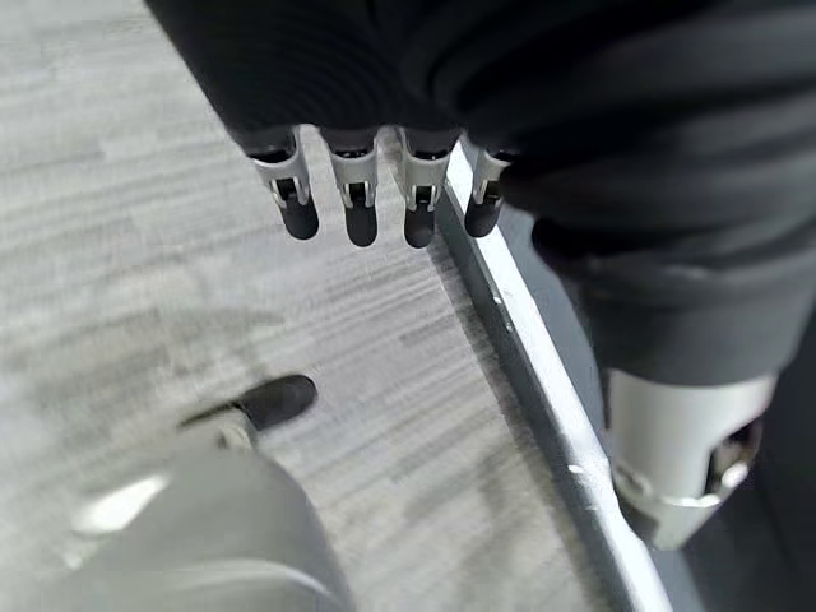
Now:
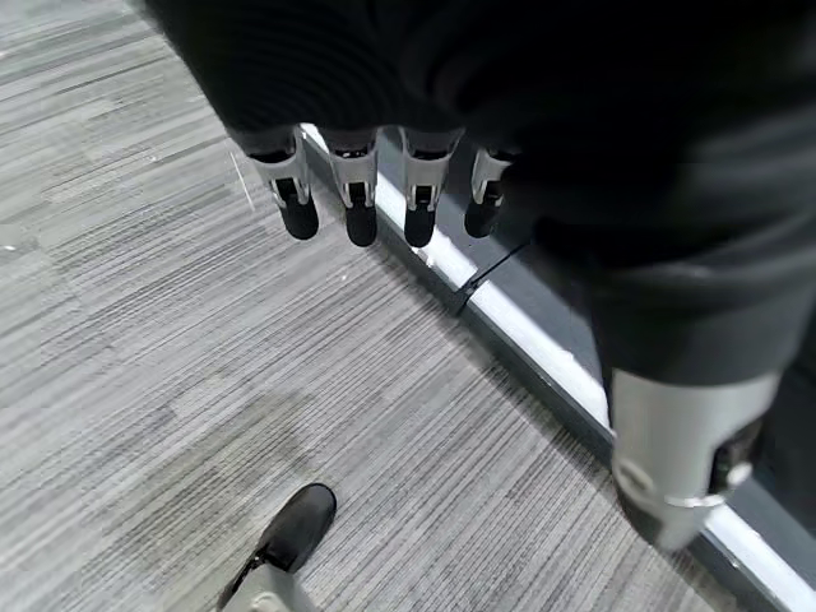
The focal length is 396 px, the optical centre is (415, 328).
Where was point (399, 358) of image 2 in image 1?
hidden
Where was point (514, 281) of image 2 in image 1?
hidden
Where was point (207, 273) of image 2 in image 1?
hidden
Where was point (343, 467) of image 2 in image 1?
[270, 290]
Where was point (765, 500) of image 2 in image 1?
[602, 446]
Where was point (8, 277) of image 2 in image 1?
out of view
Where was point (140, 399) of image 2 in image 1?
[99, 147]
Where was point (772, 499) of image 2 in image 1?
[607, 447]
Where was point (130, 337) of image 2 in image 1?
[109, 86]
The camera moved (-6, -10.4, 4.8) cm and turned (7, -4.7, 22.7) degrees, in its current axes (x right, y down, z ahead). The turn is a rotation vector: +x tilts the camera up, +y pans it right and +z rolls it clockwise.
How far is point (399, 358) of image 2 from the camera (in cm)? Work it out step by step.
Match in image 1: hidden, so can't triangulate
Depth ≈ 64.9 cm
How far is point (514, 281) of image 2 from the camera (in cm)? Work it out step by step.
Match in image 1: hidden, so can't triangulate
Depth ≈ 56.1 cm
